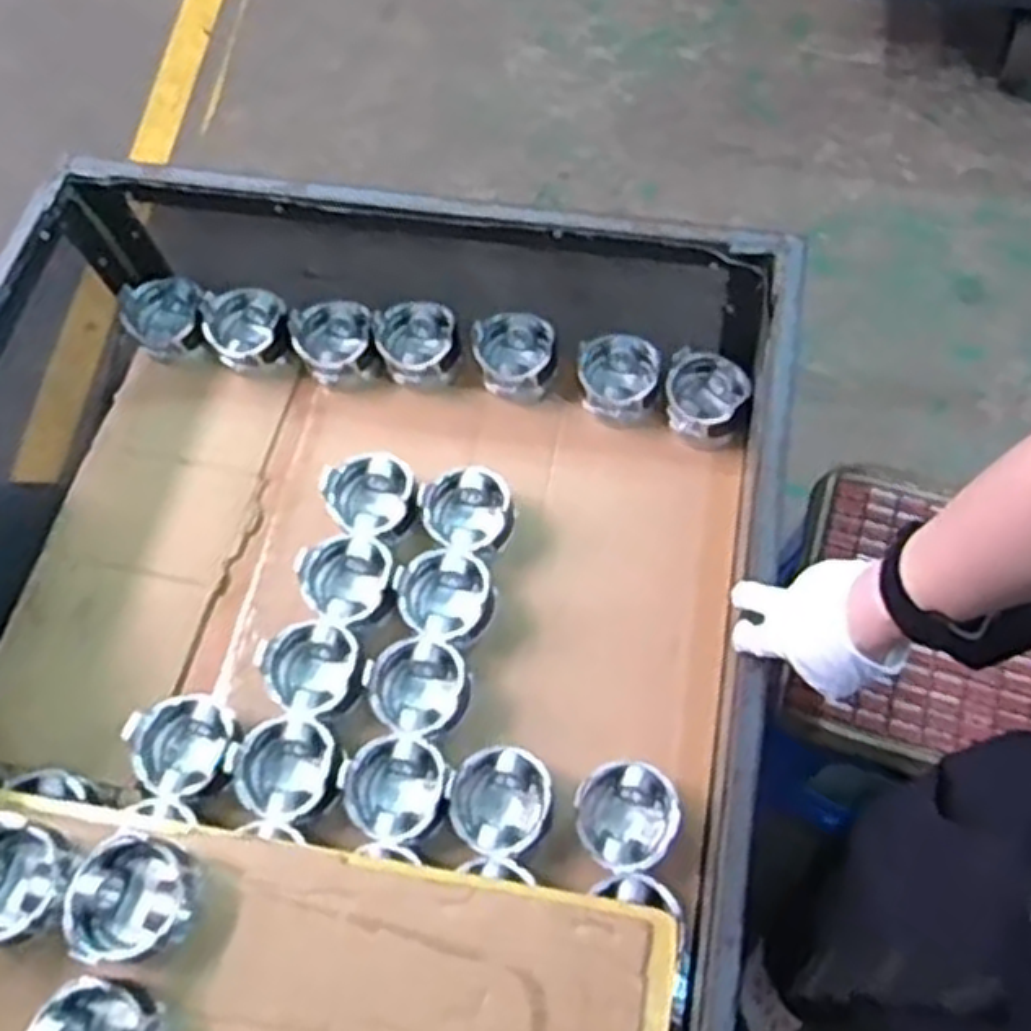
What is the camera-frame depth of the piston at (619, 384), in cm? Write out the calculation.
Edges: (619, 333), (619, 423)
Actual span across the view ≈ 9.7 cm
Apparent span = 423 - 333 = 90 px
Focal length ≈ 1060 px
Depth = focal length * actual span / apparent span = 1060 * 9.7 / 90 = 114.2 cm
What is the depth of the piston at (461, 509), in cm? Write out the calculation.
Edges: (420, 509), (514, 509)
Actual span across the view ≈ 9.4 cm
Apparent span = 514 - 420 = 94 px
Depth = focal length * actual span / apparent span = 1060 * 9.4 / 94 = 106.0 cm
